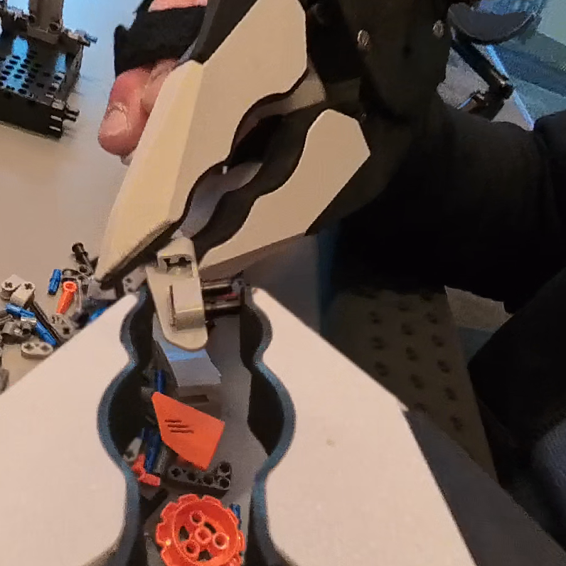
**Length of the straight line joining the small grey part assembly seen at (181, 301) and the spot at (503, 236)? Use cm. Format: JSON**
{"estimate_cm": 32.5}

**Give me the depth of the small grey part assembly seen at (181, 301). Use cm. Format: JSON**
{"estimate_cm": 14.0}

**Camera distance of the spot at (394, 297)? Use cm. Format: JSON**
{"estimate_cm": 40.1}

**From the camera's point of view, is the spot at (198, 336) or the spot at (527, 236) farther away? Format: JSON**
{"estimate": "spot at (527, 236)"}

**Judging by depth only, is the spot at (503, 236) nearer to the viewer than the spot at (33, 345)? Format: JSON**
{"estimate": false}

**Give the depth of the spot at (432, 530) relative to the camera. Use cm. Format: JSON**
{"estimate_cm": 7.4}

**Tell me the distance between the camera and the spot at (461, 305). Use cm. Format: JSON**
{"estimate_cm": 49.1}

